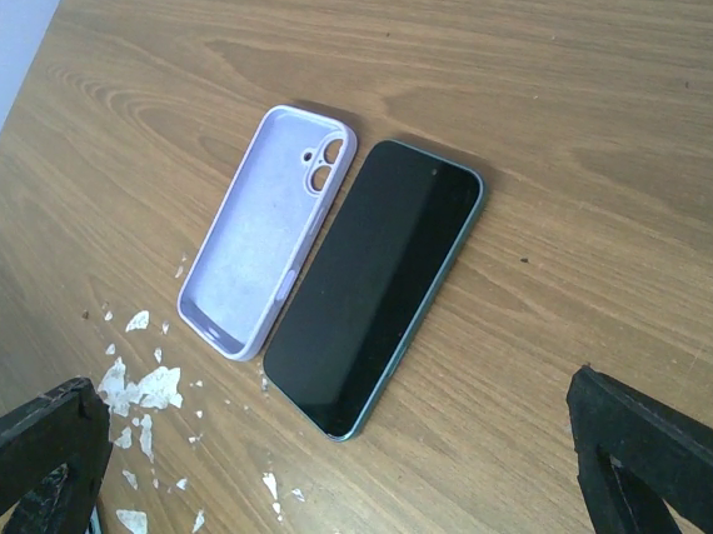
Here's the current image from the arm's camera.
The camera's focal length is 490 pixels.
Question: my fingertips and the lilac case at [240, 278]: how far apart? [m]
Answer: ~0.215 m.

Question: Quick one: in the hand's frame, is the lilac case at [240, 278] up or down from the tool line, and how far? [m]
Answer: 0.085 m down.

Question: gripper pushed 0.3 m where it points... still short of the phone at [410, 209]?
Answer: No.

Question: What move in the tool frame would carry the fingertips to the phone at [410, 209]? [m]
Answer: 0.036 m to the right / 0.024 m down / 0.152 m forward.

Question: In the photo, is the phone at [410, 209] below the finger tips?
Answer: No.

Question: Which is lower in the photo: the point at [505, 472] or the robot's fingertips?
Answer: The point at [505, 472].

